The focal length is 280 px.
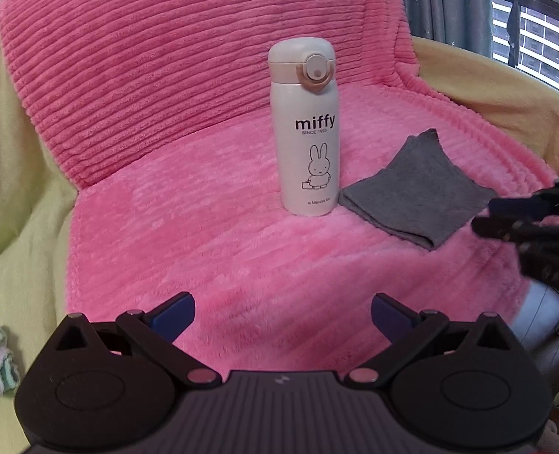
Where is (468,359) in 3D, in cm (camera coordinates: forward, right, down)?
(5.7, 5.2, 3.6)

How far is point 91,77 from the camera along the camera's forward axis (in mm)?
327

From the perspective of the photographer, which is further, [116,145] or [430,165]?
[116,145]

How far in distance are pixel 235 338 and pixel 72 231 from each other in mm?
344

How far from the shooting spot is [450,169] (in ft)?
1.088

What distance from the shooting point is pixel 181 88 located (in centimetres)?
43.1

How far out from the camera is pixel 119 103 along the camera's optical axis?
384 millimetres

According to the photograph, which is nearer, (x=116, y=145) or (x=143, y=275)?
(x=143, y=275)

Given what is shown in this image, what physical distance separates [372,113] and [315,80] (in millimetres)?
348

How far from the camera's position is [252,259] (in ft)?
0.918

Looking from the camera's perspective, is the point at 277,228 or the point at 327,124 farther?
the point at 277,228

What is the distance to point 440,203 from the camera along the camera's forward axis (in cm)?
29.5

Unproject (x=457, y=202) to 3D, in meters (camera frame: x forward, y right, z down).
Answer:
(0.292, 0.220, -0.032)

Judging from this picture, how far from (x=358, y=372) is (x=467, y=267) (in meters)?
0.245

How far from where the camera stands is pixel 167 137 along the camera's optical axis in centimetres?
48.4

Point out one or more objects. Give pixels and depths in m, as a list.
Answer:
- folded grey cloth (416, 193): 0.307 m
- white flask (307, 138): 0.251 m
- pink blanket (217, 249): 0.295 m

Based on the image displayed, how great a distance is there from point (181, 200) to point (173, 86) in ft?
0.743

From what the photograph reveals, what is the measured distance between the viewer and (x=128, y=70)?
0.359 m
